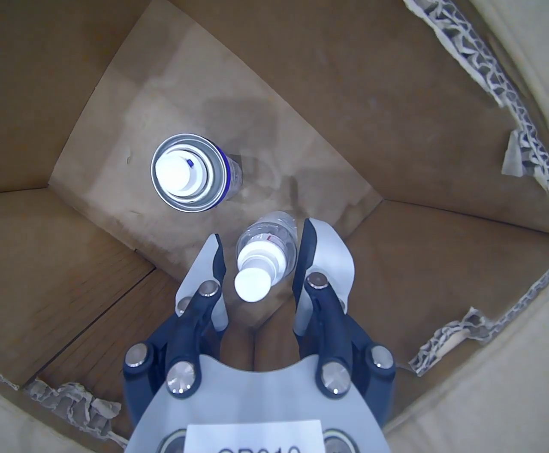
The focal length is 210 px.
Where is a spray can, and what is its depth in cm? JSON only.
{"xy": [193, 175], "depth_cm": 10.6}
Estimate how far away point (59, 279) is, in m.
0.15
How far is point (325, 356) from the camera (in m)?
0.06
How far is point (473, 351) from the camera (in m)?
0.09
